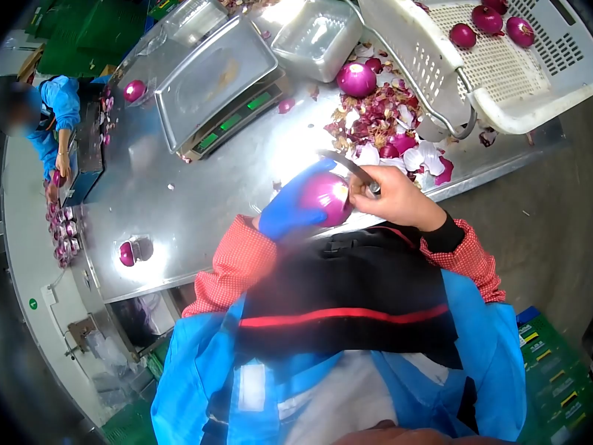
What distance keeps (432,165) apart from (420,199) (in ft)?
0.74

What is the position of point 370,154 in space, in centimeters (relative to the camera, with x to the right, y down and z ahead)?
(14.9, -13.8, 43.1)

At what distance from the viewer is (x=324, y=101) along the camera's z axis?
0.47 m

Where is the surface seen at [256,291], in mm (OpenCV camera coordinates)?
(-54, 92, 292)

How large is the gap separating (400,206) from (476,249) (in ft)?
0.42

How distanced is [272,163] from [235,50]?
0.30 meters

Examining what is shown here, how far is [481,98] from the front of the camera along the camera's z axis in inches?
5.69

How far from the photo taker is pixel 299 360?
0.17m

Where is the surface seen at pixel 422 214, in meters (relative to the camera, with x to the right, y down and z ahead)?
(0.161, -0.010, 0.262)

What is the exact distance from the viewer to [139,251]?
0.74 m

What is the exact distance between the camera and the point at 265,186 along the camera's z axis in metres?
0.55

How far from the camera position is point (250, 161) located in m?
0.55

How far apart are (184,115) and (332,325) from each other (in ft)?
1.79

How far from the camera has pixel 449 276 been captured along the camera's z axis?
8.87 inches

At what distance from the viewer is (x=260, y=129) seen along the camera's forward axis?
52.8 centimetres

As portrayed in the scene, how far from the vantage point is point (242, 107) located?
46.4 centimetres
